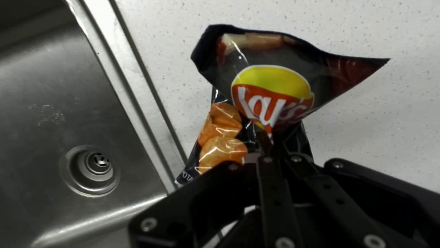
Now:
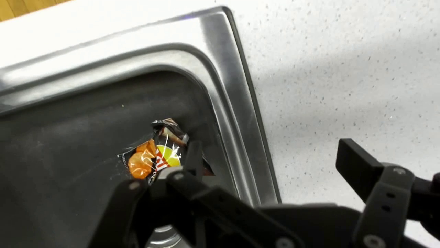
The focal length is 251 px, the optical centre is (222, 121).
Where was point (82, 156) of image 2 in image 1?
[8, 103]
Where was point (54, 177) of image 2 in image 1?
out of view
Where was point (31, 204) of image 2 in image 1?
out of view
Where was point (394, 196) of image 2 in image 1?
on the gripper
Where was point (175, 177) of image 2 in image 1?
on the gripper
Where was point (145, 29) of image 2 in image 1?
out of view
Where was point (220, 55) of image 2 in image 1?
out of view
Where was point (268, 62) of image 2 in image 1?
out of view
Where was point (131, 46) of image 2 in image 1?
out of view
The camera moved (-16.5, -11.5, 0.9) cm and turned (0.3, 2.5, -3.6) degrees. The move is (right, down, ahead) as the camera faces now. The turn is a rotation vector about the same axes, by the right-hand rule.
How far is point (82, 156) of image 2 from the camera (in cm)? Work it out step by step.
In image 1: (8, 103)
Lens distortion: small
With the camera's turn undone = (8, 103) rotated by (-0.3, -2.5, 3.6) degrees = (-10, 89)
Parallax in x = -10 - 82 = -92 px
Pixels from centre = -10 - 222 = -232 px
Depth = (focal length * move right - pixels from centre * move ahead) / parallax = (251 * (-16.5) - (-232) * 0.9) / (-92) = (-4141.5 - (-208.8)) / (-92) = -3932.7 / (-92) = 42.7 cm
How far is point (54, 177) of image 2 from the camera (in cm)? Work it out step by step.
In image 1: out of view, so can't triangulate
Depth by eye ≈ 43.6 cm
